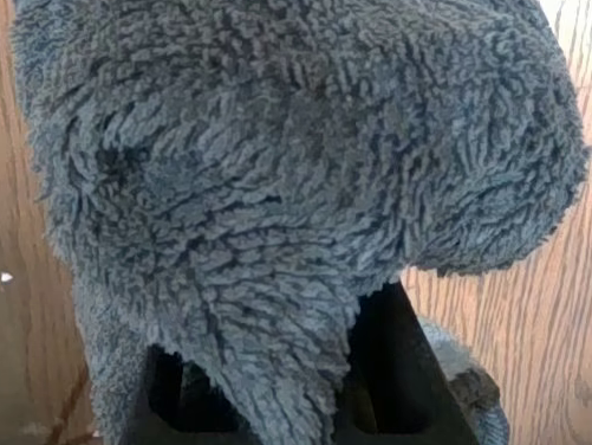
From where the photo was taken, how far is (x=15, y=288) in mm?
488

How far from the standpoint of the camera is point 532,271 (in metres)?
0.527

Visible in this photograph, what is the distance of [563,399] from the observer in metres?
0.573

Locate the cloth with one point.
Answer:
(275, 101)

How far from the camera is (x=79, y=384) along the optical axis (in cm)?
52.1

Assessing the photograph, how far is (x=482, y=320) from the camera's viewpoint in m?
0.537
